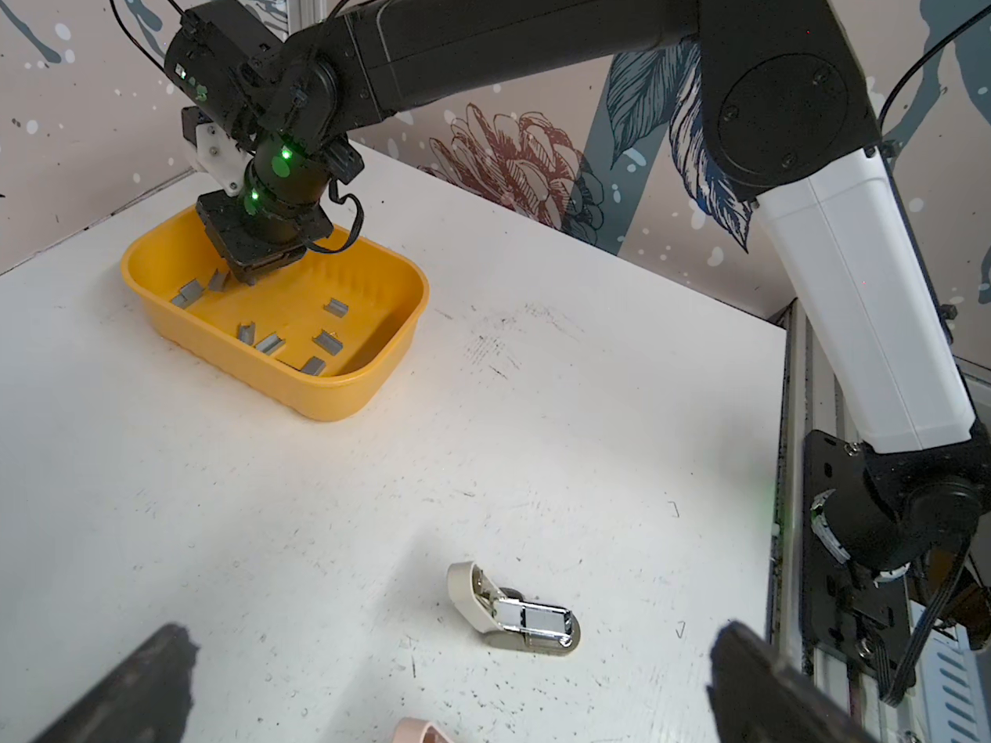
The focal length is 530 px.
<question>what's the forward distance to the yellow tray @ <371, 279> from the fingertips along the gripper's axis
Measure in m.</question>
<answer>approx. 0.430 meters</answer>
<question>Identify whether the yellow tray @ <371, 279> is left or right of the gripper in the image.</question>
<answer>left</answer>
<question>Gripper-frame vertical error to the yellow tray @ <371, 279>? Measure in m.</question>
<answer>0.092 meters down</answer>
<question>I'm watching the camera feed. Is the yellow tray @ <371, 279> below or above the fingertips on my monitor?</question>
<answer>above</answer>
